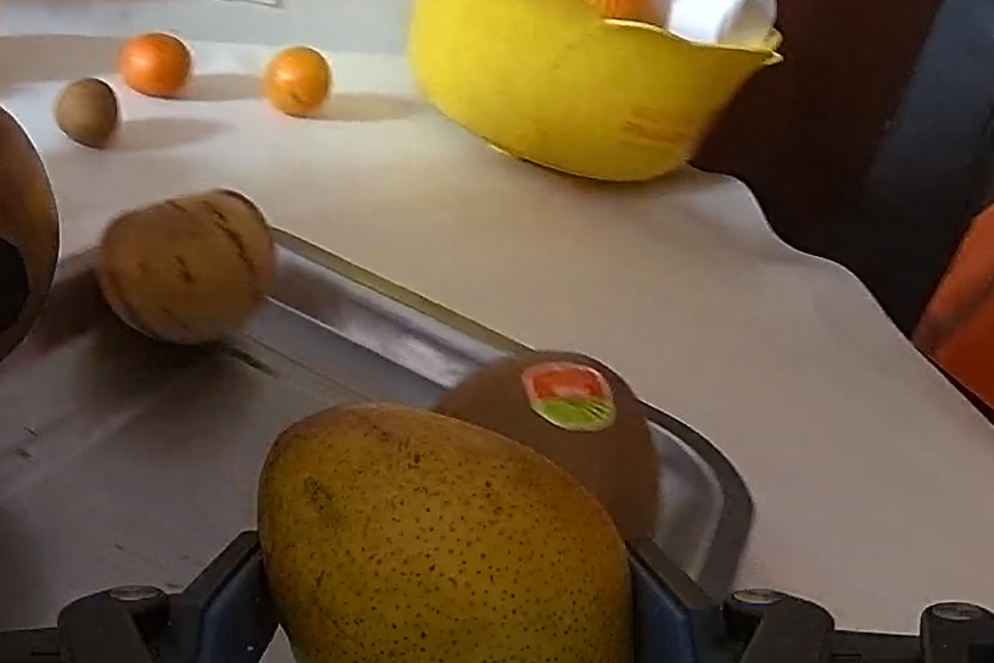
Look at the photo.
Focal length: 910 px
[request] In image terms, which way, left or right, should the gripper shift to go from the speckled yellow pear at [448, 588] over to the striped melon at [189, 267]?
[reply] Left
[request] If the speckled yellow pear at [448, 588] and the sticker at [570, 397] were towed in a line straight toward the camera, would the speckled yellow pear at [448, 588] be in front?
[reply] Yes
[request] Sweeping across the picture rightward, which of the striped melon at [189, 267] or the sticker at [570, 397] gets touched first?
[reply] The striped melon
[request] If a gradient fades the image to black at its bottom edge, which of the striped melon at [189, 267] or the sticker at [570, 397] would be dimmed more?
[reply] The sticker
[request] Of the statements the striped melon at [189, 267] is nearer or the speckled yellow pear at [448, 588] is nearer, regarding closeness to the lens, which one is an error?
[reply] The striped melon is nearer
